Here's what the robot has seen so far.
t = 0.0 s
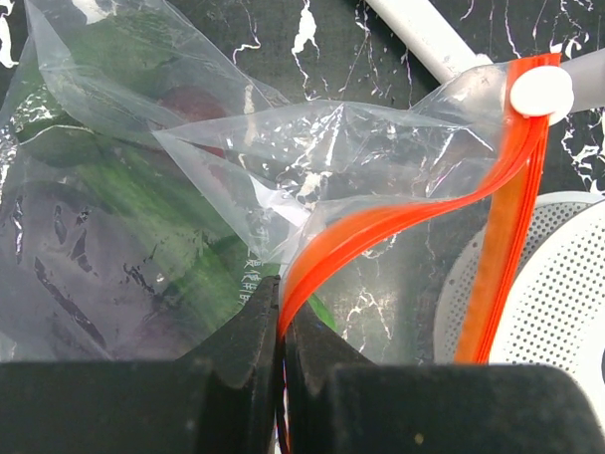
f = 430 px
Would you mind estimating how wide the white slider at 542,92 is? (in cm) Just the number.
1.7
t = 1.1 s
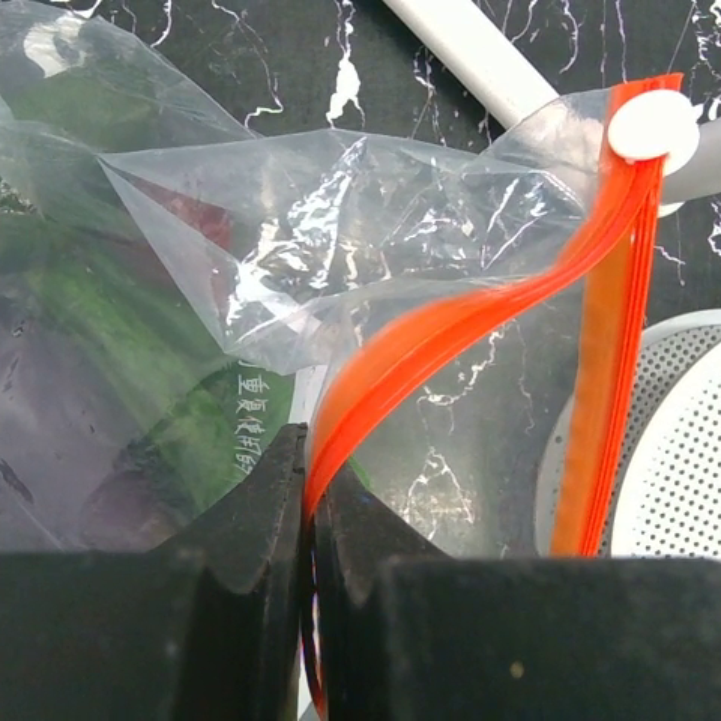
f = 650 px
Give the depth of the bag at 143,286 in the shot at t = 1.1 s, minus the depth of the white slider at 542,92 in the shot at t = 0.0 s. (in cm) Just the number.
14.5
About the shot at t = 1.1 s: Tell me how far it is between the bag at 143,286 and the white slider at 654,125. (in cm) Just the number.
19.9
